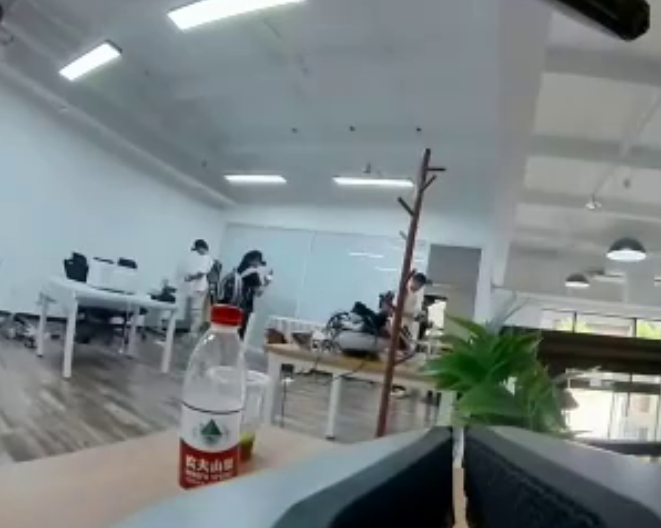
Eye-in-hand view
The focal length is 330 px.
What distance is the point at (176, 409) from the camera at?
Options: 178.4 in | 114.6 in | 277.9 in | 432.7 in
114.6 in
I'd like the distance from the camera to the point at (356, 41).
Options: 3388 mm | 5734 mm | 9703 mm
3388 mm
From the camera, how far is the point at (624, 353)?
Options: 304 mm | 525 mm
525 mm
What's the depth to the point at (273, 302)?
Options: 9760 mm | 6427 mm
6427 mm
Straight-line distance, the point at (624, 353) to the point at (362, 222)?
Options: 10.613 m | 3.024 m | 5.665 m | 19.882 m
5.665 m
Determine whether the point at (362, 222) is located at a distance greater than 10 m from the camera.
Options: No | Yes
No
